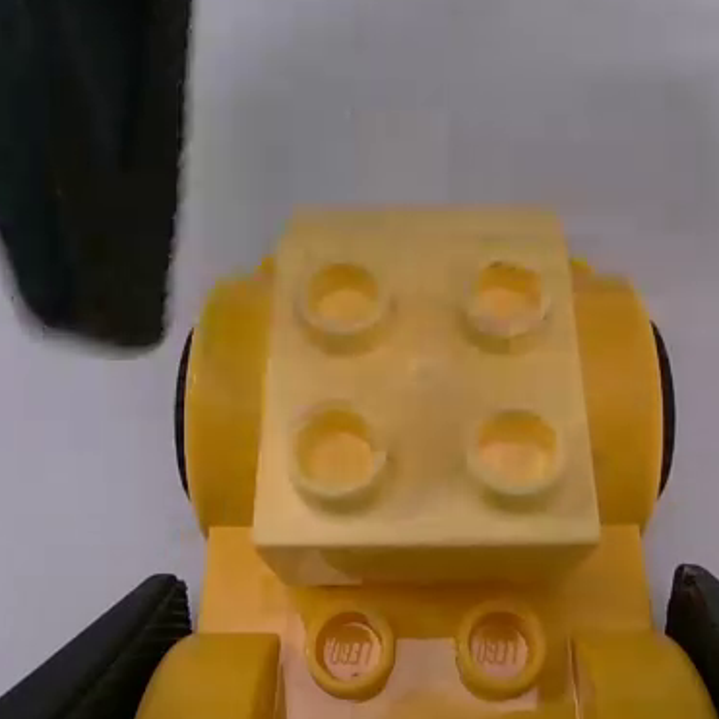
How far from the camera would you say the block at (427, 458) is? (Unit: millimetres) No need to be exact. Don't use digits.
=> seventy-three millimetres
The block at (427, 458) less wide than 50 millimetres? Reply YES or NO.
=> YES
